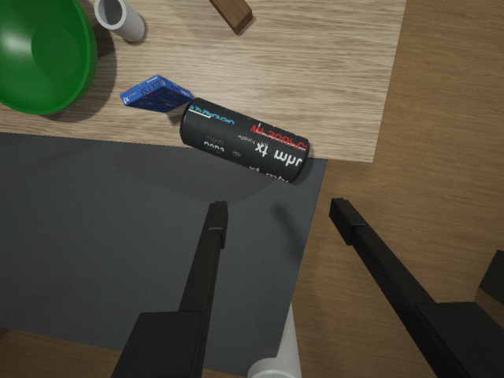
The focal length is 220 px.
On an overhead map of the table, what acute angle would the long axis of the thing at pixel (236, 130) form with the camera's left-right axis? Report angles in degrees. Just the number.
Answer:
20
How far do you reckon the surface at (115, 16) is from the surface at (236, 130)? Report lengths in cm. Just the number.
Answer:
18
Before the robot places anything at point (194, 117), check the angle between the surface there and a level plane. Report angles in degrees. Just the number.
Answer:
13
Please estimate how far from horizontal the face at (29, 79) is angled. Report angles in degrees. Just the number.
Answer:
28
